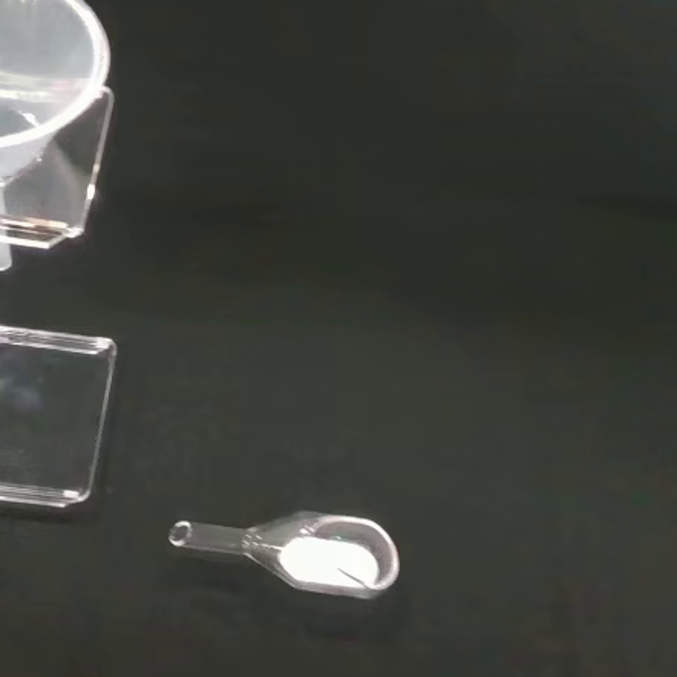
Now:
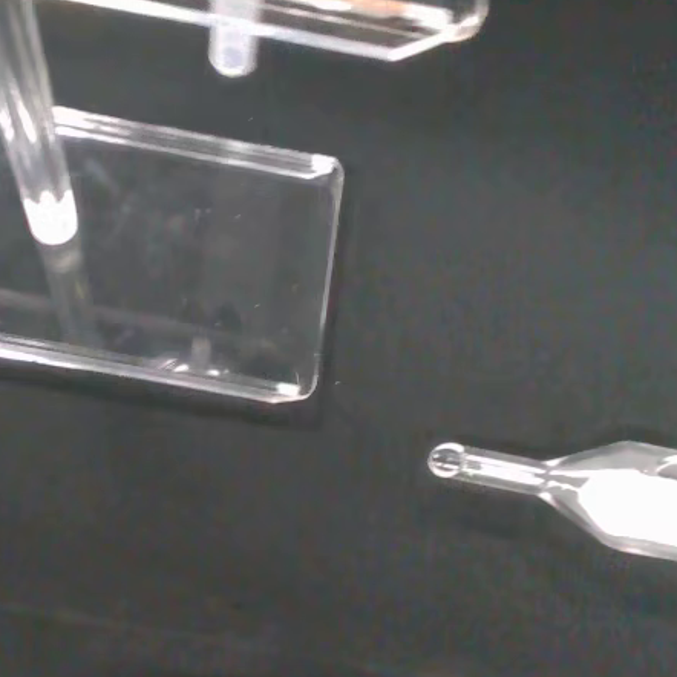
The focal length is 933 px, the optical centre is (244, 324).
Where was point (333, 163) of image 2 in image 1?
[109, 342]
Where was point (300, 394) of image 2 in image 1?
[79, 497]
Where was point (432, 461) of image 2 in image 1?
[171, 536]
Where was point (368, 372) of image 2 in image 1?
[131, 481]
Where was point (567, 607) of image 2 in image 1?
[270, 634]
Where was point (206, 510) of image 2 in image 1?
[7, 583]
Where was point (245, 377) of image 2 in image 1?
[41, 488]
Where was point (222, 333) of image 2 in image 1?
[25, 458]
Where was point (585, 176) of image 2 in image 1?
[289, 344]
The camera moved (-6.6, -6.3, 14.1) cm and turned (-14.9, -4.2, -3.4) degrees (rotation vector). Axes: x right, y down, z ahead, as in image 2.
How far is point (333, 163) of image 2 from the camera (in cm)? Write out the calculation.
Same point in image 1: (109, 342)
Lens distortion: small
With the camera's turn undone = (109, 342) rotated by (14.9, 4.2, 3.4) degrees = (182, 90)
Shift in x = 182 − 333 = -151 px
Pixels from centre = 182 − 244 = -62 px
Depth = (focal length × move right − pixels from centre × move ahead) / shift = (933 × (-6.6) − (-62) × 14.1) / (-151) = (-6157.8 − (-874.2)) / (-151) = -5283.6 / (-151) = 35.0 cm
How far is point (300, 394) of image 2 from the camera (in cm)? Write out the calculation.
Same point in image 1: (79, 497)
Lens distortion: small
With the camera's turn undone = (79, 497) rotated by (14.9, 4.2, 3.4) degrees = (148, 244)
Shift in x = 148 − 300 = -152 px
Pixels from centre = 148 − 244 = -96 px
Depth = (focal length × move right − pixels from centre × move ahead) / shift = (933 × (-6.6) − (-96) × 14.1) / (-152) = (-6157.8 − (-1353.6)) / (-152) = -4804.2 / (-152) = 31.6 cm
